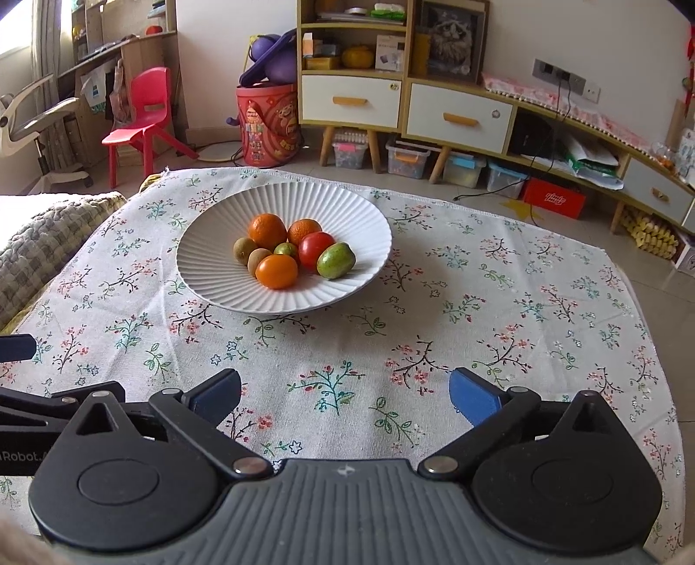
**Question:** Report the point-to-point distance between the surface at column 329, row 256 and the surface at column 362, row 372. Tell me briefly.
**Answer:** approx 98 mm

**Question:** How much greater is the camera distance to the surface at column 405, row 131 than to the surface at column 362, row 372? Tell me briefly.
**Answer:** 783 mm.

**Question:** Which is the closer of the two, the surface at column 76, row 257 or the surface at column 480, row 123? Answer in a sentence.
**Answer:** The surface at column 76, row 257 sits closer.

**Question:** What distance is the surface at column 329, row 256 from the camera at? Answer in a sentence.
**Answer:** The depth is 267 mm.

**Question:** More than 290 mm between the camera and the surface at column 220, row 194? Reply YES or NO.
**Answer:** YES

